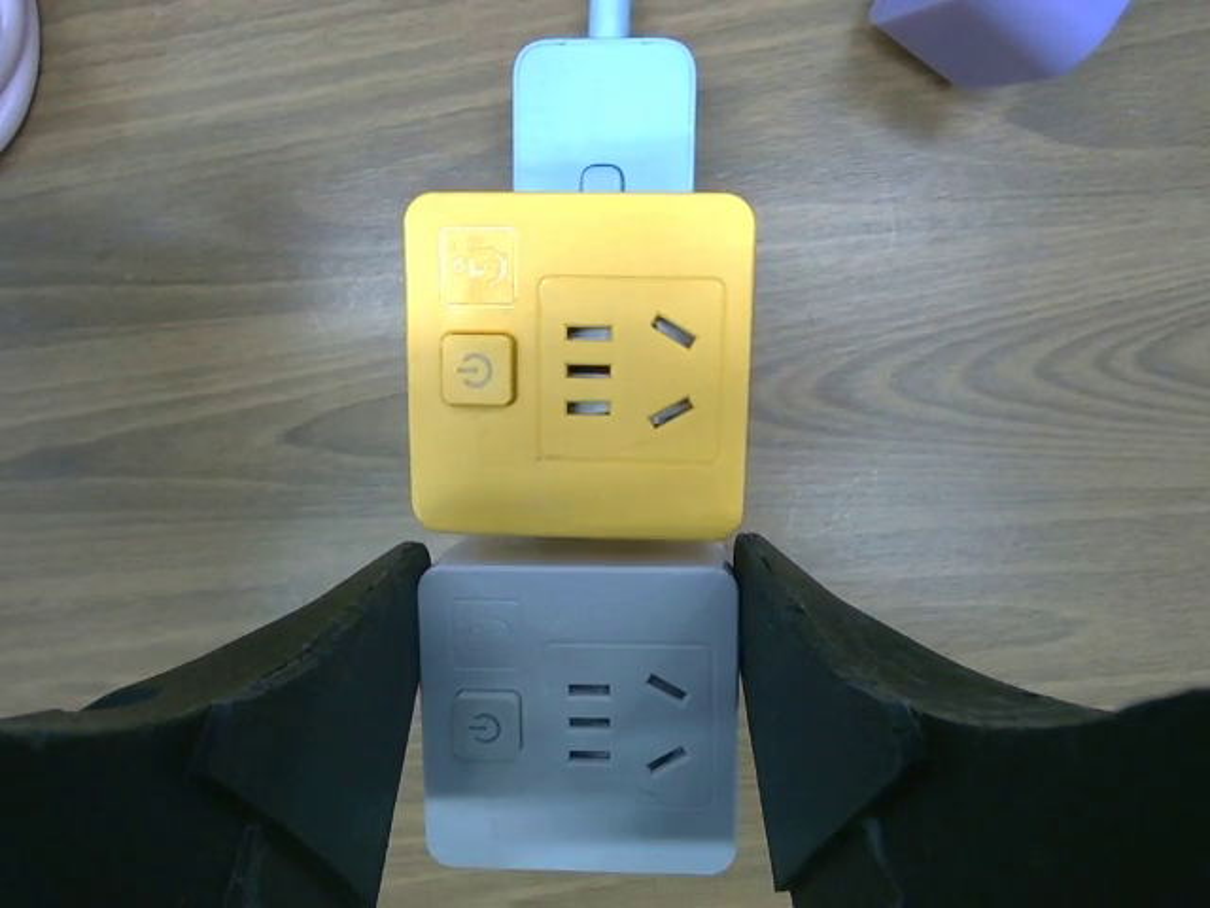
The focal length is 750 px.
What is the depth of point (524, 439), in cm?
12.7
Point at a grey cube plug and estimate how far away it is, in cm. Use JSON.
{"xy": [577, 729], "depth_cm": 13.4}
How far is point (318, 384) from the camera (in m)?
0.217
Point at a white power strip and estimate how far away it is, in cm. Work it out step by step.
Location: (604, 118)
Opposite edges: (513, 95), (696, 95)
Apparent size = 696 - 513 = 183 px
Actual size: about 4.3 cm
Depth = focal length * actual size / apparent size = 750 * 4.3 / 183 = 17.6 cm
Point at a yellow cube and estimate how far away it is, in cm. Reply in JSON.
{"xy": [577, 364], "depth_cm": 12.5}
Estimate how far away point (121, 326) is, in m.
0.218
